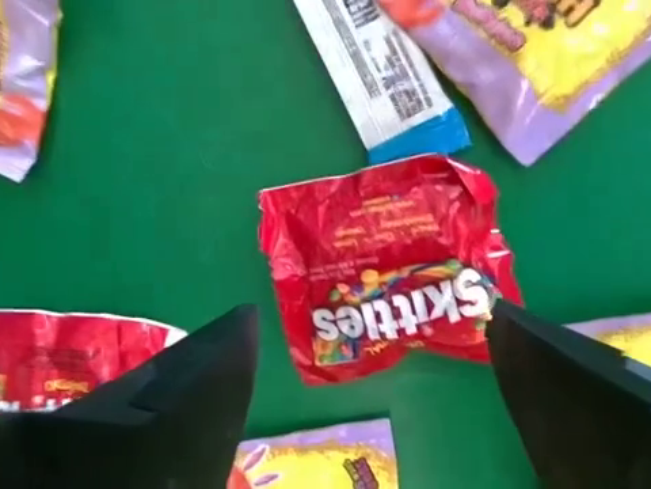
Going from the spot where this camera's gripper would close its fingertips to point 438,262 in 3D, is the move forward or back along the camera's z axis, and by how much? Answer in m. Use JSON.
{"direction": "forward", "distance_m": 0.027}

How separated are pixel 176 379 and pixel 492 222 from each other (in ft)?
0.35

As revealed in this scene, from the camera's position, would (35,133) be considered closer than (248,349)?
No

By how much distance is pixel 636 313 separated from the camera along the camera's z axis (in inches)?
5.47

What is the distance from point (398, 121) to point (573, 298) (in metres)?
0.08

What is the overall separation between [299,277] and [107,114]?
3.65 inches

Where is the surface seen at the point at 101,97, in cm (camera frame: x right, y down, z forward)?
(-8.2, -5.4, 16.2)

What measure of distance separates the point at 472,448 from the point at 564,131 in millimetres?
110

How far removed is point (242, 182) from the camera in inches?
6.15

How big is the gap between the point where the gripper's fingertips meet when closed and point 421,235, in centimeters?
3.9

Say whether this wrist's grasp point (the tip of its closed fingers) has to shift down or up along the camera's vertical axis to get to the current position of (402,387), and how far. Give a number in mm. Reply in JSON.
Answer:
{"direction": "down", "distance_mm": 30}

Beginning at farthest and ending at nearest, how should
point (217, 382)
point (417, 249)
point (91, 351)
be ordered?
point (91, 351) > point (417, 249) > point (217, 382)

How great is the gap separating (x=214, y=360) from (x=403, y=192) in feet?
0.28

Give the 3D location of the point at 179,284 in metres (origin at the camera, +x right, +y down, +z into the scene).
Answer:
(-0.053, 0.015, 0.162)

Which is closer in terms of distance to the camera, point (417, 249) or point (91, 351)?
point (417, 249)

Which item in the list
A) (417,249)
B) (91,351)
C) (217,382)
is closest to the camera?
(217,382)

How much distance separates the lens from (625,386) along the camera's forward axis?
6.4 centimetres

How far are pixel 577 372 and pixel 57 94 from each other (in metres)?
0.19

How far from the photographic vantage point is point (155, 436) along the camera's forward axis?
0.06m

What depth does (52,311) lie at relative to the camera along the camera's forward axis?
17.0cm

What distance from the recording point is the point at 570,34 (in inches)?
5.28

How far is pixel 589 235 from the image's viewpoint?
140 mm

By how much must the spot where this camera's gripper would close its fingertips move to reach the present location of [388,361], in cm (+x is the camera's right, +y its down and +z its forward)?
(0.8, 2.0, 3.8)

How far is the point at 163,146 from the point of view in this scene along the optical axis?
160 millimetres

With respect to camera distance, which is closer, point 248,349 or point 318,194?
point 248,349

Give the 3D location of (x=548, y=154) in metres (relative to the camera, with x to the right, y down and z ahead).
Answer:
(0.072, -0.029, 0.141)

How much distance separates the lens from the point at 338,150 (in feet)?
0.49
